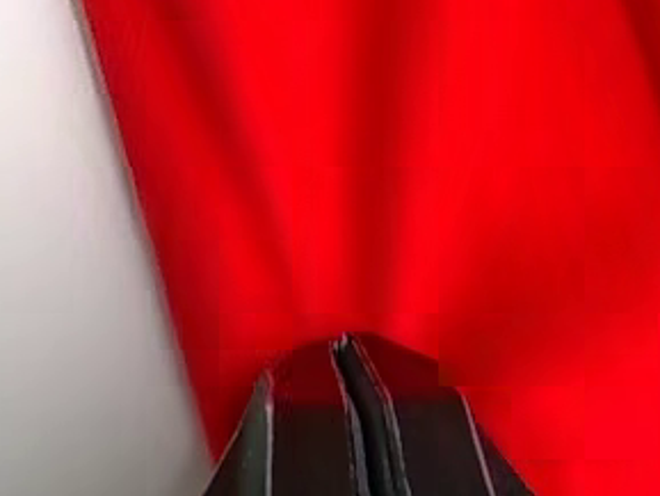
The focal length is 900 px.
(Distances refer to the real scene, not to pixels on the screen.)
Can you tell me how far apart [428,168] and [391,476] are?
0.044 m

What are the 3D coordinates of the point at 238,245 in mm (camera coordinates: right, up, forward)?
(-10, 0, 98)

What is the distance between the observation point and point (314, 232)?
0.098 metres

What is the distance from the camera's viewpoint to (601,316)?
0.330ft

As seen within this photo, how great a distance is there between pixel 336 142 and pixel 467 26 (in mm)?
22

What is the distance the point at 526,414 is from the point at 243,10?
55 millimetres

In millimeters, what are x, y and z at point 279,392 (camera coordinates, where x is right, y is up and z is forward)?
(-4, -12, 77)

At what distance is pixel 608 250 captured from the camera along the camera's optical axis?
0.104 m

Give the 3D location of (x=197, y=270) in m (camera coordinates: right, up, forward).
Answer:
(-0.015, -0.003, 0.098)

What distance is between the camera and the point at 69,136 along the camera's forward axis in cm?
10.2

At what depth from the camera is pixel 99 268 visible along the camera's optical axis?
0.099 meters

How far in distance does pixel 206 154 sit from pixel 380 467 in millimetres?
46

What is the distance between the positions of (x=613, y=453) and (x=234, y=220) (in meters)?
0.048

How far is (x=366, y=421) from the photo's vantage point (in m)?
0.073

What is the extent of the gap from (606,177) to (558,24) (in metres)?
0.021

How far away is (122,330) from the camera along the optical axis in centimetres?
9.8

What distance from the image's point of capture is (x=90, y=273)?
0.099 metres

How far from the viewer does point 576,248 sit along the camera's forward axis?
10.3cm
